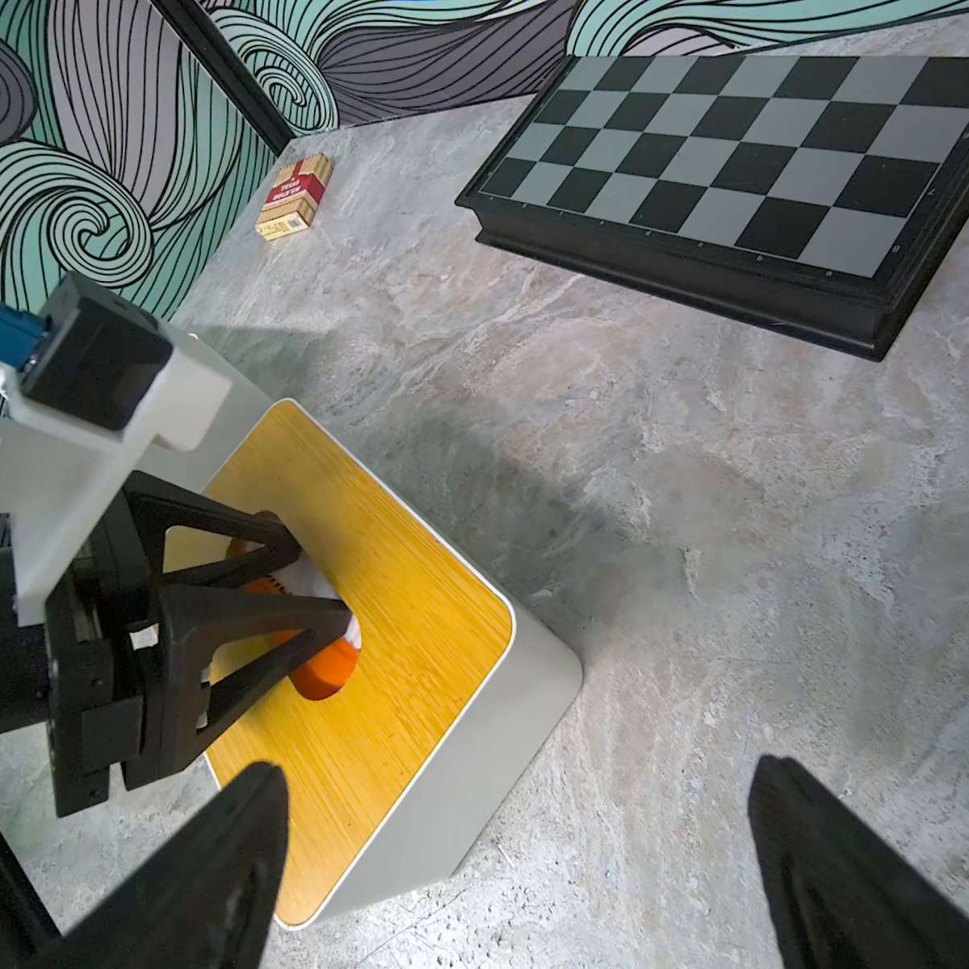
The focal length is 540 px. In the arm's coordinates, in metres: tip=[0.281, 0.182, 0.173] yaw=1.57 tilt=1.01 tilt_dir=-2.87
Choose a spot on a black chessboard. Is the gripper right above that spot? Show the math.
Black chessboard: pixel (763, 186)
Where the gripper would land: (674, 791)
Error right in the picture: about 0.090 m
Error up in the picture: about 0.274 m
Picture right, in the arm's axes = (cos(yaw), sin(yaw)) = (cos(1.57), sin(1.57)) = (0.001, 1.000)
Picture up, in the arm's axes = (-sin(yaw), cos(yaw)) = (-1.000, 0.001)
Move = error right * picture right + error up * picture up = 0.090 * (0.001, 1.000) + 0.274 * (-1.000, 0.001) = (-0.274, 0.090) m
New position = tip + move = (0.281, 0.182) + (-0.274, 0.090) = (0.007, 0.272) m
Length of the move = sqrt((-0.274)^2 + 0.090^2) = 0.288 m
Lined up (within 0.02 m)? 0.288 >= 0.02, so no
